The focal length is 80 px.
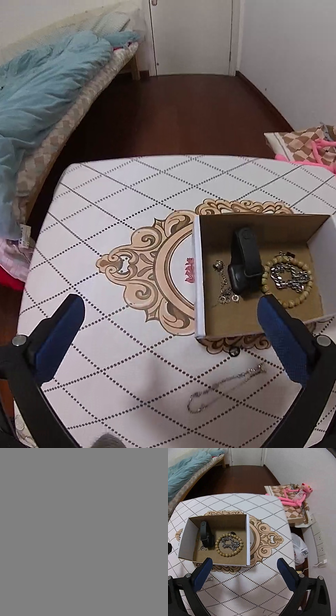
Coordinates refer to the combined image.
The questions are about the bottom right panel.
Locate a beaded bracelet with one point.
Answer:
[230, 555]

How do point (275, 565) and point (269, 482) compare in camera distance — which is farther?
point (269, 482)

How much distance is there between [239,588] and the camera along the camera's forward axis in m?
0.175

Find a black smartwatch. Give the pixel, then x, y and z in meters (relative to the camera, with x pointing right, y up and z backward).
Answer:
(206, 536), at (-0.117, -0.010, -0.183)

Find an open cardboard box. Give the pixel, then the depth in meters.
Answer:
(248, 538), 0.164 meters

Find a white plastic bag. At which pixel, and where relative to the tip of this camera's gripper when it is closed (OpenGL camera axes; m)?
(299, 547), offset (0.389, -0.075, -0.411)

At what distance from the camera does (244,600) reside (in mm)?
159

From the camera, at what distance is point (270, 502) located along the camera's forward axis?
32.2 cm

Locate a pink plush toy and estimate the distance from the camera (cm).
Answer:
(296, 497), 60.3 cm

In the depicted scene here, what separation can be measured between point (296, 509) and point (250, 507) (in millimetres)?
575

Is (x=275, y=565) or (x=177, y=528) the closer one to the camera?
(x=275, y=565)

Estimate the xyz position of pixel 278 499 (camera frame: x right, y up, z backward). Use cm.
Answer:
(12.7, 15.4, -33.9)

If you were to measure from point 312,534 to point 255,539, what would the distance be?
610 millimetres

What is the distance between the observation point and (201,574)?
0.065 metres

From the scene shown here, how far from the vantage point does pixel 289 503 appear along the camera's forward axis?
0.639 metres

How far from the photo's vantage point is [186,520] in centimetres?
17.0

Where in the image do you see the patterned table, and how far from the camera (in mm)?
(232, 502), 304 mm

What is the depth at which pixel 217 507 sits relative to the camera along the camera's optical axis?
289 millimetres

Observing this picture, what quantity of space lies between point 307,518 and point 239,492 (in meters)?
0.914

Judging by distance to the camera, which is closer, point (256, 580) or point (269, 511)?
point (256, 580)

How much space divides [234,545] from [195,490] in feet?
4.879

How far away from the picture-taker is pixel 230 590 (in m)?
0.169

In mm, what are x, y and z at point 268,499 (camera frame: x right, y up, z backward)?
(77, 145, -330)
